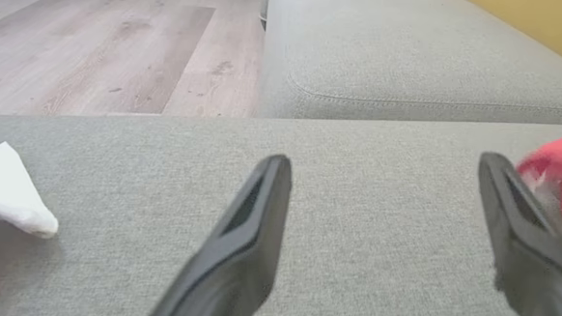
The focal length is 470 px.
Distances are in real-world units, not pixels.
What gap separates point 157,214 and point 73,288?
0.064 meters

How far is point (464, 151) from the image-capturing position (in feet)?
1.274

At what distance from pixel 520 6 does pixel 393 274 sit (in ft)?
3.500

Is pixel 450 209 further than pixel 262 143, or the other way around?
pixel 262 143

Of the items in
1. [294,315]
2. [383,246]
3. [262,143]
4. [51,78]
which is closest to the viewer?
[294,315]

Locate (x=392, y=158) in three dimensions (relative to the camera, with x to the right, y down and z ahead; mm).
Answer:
(90, 0, 374)

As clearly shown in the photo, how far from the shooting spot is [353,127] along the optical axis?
43.8 cm

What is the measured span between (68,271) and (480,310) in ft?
0.687

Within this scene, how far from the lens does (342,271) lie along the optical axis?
0.259 m

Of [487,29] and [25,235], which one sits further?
[487,29]

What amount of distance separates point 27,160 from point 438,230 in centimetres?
28.4

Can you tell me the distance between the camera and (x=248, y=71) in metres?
1.639

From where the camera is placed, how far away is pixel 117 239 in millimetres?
285

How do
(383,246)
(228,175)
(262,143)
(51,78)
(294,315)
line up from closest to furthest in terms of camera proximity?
(294,315) → (383,246) → (228,175) → (262,143) → (51,78)

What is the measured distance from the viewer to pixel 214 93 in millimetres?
1455

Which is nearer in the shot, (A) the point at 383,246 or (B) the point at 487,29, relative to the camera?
(A) the point at 383,246

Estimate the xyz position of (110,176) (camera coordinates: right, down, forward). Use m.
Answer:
(-0.110, 0.011, 0.344)

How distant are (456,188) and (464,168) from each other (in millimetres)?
38

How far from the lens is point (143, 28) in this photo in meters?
1.985

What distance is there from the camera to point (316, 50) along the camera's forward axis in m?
0.724

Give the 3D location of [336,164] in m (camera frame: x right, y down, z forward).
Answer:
(0.043, 0.005, 0.362)

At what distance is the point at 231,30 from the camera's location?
6.773 ft

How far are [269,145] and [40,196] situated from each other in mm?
157
